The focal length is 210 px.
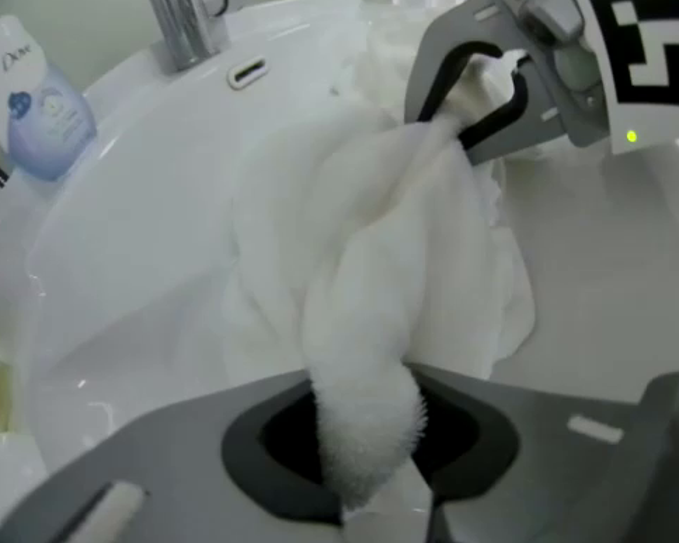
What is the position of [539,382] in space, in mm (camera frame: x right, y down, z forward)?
(196, 115, 143)

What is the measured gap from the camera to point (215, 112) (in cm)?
12.4

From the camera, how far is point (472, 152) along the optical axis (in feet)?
0.388

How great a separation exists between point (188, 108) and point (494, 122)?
217mm

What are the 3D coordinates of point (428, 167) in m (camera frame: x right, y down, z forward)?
(0.058, -0.069, 0.122)

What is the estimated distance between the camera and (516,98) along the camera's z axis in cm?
7.4

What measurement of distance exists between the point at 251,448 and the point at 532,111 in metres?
0.193

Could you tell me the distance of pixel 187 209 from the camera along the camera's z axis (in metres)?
0.124

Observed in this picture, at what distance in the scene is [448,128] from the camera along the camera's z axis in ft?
0.386

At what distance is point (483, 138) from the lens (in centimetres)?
10.5

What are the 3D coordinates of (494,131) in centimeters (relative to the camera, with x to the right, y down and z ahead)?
(9.7, -9.0, 9.7)

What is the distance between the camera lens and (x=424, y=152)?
125 millimetres

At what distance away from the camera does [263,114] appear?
13.3 cm

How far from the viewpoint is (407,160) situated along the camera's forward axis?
12.6 cm
